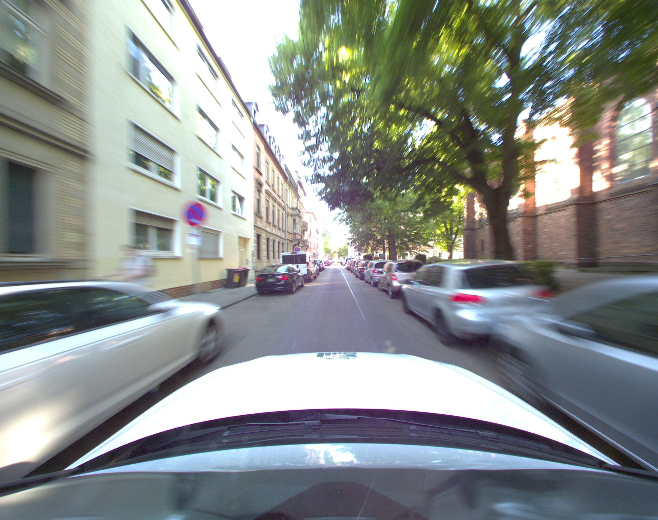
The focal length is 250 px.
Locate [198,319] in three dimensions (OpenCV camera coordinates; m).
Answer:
(-1.91, 0.85, 3.47)

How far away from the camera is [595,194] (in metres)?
17.2

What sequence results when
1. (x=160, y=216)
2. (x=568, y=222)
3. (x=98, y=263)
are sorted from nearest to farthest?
(x=98, y=263) → (x=160, y=216) → (x=568, y=222)

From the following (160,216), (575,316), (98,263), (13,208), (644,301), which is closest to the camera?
(644,301)

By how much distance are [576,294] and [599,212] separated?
2227 centimetres

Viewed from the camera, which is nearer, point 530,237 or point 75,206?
point 75,206

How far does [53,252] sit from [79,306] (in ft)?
17.3

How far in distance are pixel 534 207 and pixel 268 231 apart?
955 inches

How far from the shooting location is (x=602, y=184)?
54.8ft

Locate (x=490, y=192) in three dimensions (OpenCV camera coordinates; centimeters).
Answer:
(680, -283, 1065)

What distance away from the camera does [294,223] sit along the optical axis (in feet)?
117

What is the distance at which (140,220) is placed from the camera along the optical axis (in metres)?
8.05

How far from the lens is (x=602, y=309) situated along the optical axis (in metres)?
1.87

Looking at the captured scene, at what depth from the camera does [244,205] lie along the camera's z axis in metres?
17.1

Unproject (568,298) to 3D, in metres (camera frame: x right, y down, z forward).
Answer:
(2.02, 0.34, 2.11)

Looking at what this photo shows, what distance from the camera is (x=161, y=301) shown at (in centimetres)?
282

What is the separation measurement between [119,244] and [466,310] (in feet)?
29.4

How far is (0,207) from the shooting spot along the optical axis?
458 centimetres

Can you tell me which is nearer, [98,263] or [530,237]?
[98,263]

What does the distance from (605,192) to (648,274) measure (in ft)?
73.5

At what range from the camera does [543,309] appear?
2.34 metres

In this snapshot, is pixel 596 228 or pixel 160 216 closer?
pixel 160 216

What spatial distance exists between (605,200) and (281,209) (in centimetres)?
2732
